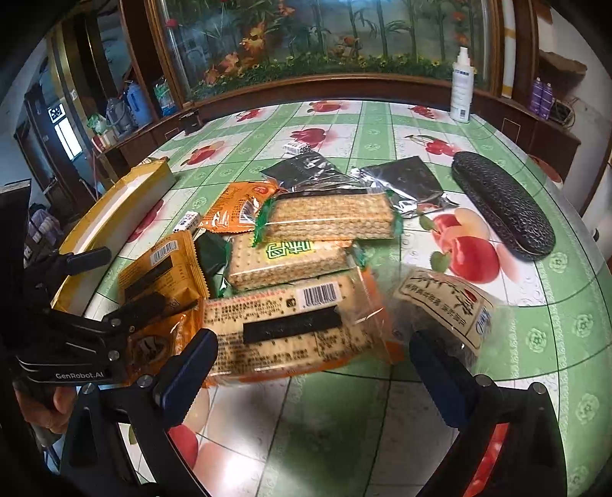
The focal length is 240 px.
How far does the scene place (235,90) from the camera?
983mm

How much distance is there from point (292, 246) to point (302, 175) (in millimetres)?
91

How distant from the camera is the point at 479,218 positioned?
0.620 ft

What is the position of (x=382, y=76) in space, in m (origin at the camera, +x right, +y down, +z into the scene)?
(0.329, -0.877, 0.808)

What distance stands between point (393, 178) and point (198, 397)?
0.769ft

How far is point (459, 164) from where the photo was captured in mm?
203

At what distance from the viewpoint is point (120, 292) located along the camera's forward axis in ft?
0.523

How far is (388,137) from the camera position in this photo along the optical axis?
308mm

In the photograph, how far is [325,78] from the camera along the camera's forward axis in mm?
868

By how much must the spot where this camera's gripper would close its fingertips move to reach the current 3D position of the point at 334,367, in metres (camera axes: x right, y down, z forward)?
(0.012, 0.025, 0.000)

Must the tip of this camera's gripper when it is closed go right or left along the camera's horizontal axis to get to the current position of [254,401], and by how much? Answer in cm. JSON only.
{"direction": "left", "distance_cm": 3.7}

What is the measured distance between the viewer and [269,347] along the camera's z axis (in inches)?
4.98

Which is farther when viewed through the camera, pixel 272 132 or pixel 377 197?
pixel 272 132

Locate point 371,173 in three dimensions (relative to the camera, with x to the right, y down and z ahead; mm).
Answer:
(55, -83, 203)

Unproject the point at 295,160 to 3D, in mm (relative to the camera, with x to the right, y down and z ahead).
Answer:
(-19, -115, 244)

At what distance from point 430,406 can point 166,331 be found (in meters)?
0.185

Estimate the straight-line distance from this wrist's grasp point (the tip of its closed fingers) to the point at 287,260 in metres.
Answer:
0.051

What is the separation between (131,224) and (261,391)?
0.927 feet

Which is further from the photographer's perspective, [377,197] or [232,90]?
[232,90]

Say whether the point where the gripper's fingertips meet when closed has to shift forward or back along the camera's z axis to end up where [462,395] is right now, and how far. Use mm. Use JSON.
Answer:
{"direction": "back", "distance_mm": 73}

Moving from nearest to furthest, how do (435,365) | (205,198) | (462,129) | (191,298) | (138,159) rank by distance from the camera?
1. (435,365)
2. (191,298)
3. (205,198)
4. (462,129)
5. (138,159)

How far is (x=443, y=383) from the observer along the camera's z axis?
0.070 metres

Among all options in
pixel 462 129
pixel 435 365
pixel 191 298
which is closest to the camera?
pixel 435 365

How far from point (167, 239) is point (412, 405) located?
0.741 ft

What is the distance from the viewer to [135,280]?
0.539 feet

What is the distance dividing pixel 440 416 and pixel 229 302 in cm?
15.1

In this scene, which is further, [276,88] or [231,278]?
[276,88]
